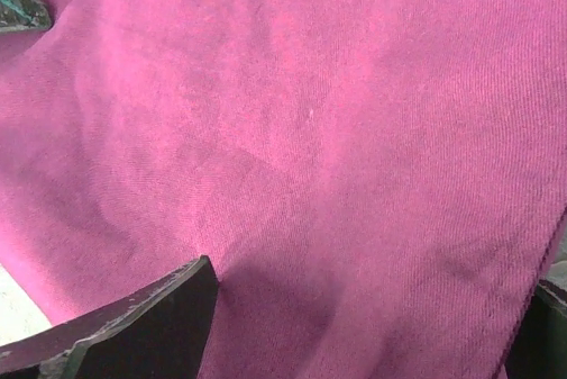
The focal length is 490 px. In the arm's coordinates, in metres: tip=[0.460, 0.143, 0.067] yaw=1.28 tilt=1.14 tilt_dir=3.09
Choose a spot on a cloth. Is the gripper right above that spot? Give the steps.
Cloth: pixel (319, 110)
Where the gripper would land: (349, 267)
Error right in the picture ≈ -0.016 m
Error up in the picture ≈ 0.057 m
Picture right, in the arm's axes = (cos(yaw), sin(yaw)) = (cos(1.28), sin(1.28)) = (0.287, 0.958)
Picture up, in the arm's axes = (-sin(yaw), cos(yaw)) = (-0.958, 0.287)
Move = error right * picture right + error up * picture up = -0.016 * (0.287, 0.958) + 0.057 * (-0.958, 0.287) = (-0.059, 0.001) m
Target = tip + move = (0.460, 0.143) + (-0.059, 0.001) = (0.401, 0.144) m
Distance to move = sqrt((-0.059)^2 + 0.001^2) = 0.059 m
Lined up (within 0.02 m)? 0.059 >= 0.02, so no
